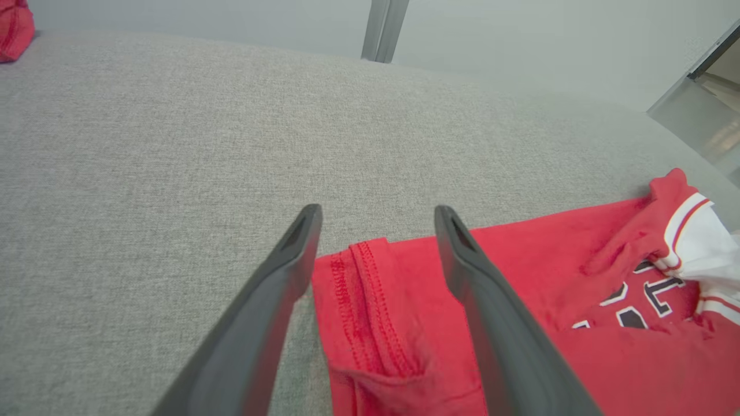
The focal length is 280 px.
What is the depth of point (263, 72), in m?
0.276
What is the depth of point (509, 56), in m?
0.706
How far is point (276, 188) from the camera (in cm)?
18.5
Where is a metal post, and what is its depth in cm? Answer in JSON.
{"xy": [384, 29], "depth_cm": 61.1}
